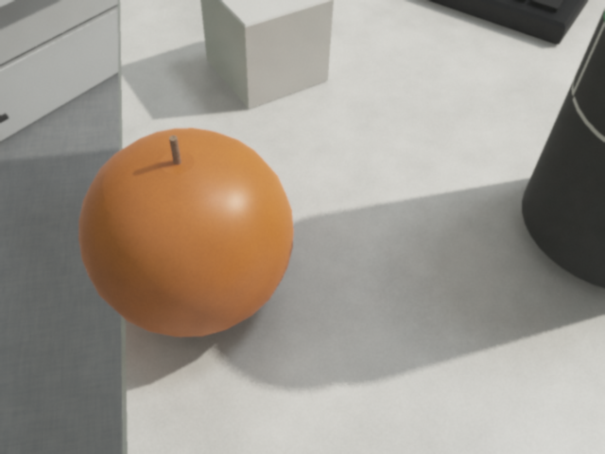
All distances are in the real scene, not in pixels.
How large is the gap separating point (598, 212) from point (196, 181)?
144mm

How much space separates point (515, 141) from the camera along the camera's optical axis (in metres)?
0.310

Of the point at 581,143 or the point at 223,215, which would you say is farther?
the point at 581,143

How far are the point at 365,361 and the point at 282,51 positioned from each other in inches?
6.24

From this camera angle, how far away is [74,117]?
1228 mm

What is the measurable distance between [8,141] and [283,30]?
1041 mm

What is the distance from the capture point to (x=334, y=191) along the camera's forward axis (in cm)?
28.4

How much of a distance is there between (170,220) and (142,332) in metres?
0.067

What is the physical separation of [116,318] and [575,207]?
32.08 inches

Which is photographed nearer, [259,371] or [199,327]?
[199,327]

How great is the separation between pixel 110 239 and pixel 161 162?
29 mm

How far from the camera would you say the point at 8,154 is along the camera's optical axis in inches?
45.52

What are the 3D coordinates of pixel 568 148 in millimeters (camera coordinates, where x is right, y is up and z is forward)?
(97, 29, 227)

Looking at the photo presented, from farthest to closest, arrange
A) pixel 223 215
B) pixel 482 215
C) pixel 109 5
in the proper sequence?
pixel 109 5 > pixel 482 215 > pixel 223 215

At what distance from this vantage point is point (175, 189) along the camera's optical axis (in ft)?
0.623

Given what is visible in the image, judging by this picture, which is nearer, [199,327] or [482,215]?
[199,327]

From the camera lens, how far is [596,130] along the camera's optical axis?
211 mm

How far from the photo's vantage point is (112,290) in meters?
0.197

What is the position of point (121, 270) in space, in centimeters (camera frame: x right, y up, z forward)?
(-5.5, -1.3, 19.1)

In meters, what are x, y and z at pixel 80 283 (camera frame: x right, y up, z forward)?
(-0.348, -0.088, 0.976)

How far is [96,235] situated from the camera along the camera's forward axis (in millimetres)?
194

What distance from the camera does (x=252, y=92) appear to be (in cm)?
31.2

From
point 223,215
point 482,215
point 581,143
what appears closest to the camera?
point 223,215
